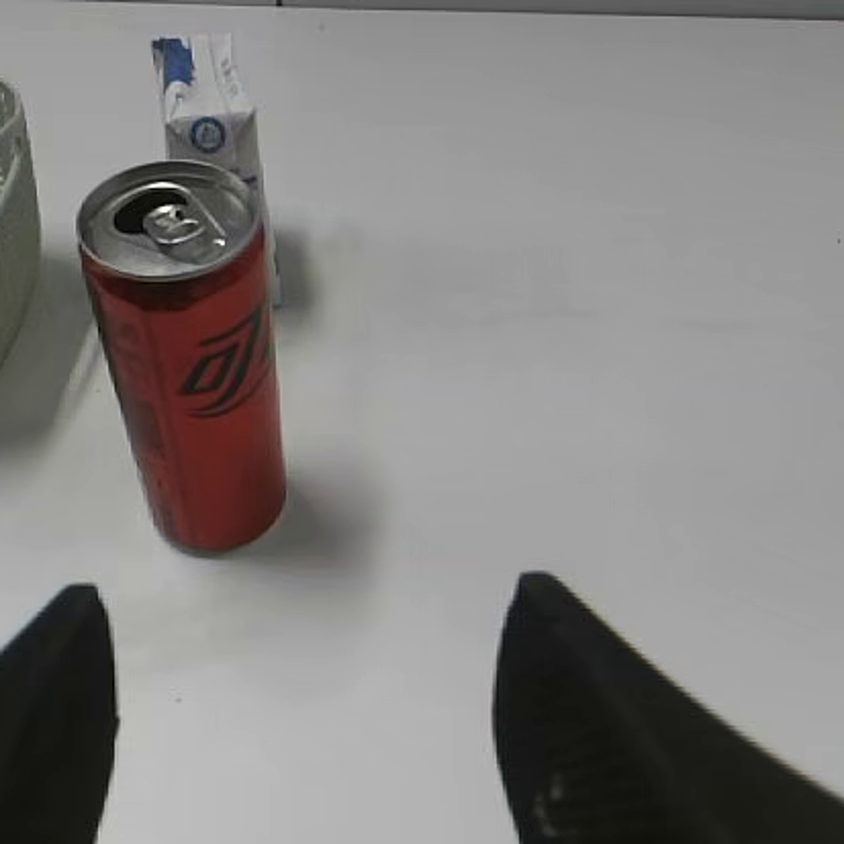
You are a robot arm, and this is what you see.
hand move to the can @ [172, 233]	0.035 m left; 0.012 m up; 0.186 m forward.
